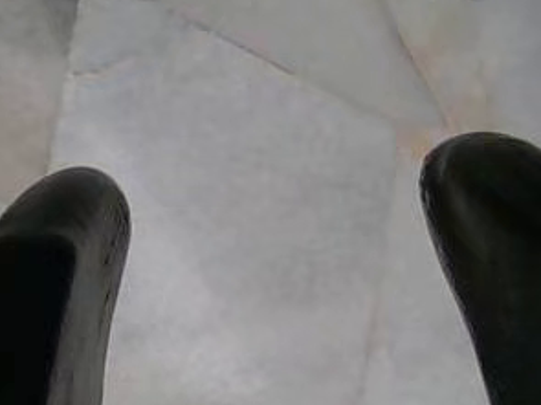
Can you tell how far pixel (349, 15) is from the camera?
Around 27.8 in.

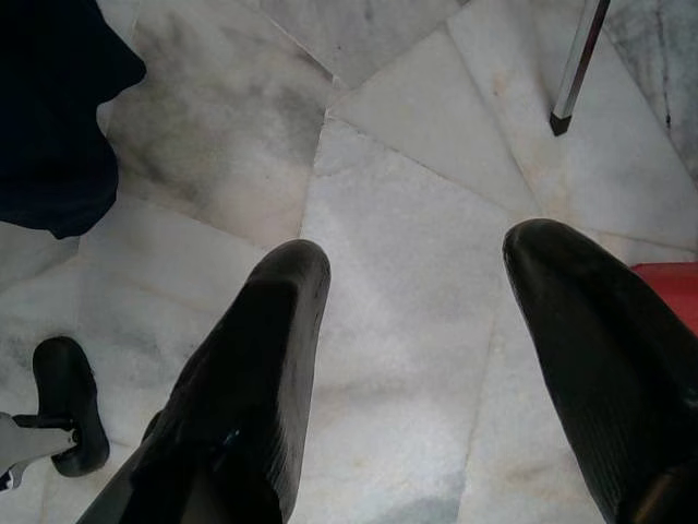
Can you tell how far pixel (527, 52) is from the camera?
Around 27.1 in.

